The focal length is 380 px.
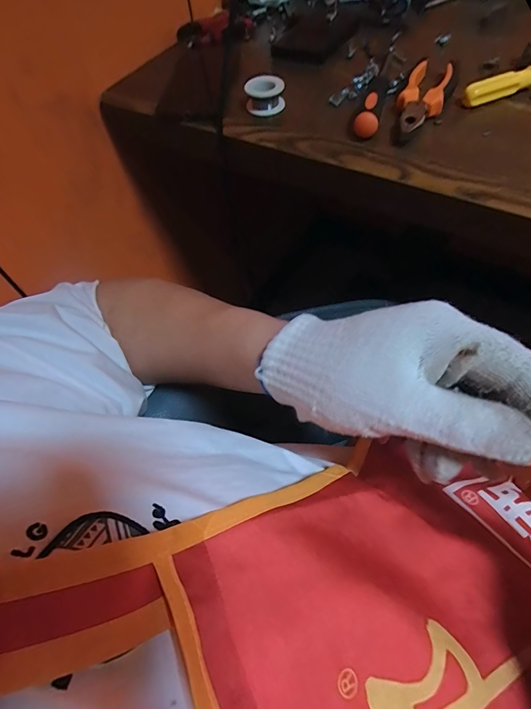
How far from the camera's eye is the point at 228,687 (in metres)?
0.134

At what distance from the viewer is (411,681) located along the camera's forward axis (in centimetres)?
16.3

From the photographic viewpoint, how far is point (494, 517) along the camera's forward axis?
244 millimetres

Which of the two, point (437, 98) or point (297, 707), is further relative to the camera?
point (437, 98)

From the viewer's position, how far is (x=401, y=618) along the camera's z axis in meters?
0.176

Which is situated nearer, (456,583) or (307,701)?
(307,701)

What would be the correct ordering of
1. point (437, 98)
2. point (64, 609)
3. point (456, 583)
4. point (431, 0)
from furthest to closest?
1. point (431, 0)
2. point (437, 98)
3. point (456, 583)
4. point (64, 609)

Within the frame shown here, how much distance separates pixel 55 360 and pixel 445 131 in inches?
15.99

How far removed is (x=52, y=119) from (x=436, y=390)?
1.613ft

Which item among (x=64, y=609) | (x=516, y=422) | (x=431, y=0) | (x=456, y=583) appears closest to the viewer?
(x=64, y=609)

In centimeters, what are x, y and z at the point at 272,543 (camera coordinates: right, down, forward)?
(0.3, 8.9, 17.9)

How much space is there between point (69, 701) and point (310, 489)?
0.140 meters

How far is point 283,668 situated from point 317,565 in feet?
0.138

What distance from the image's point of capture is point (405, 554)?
20.8 cm

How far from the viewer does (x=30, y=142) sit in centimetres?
46.6

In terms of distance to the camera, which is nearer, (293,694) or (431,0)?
(293,694)

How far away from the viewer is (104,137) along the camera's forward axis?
451mm

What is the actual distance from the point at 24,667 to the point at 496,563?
221mm

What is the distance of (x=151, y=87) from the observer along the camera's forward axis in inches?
19.59

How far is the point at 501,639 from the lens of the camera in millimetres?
183

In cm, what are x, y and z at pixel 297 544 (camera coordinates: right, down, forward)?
(1.5, 9.2, 18.3)

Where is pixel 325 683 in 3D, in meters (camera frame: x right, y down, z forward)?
(0.025, 0.134, 0.154)

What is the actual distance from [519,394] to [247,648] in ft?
0.531
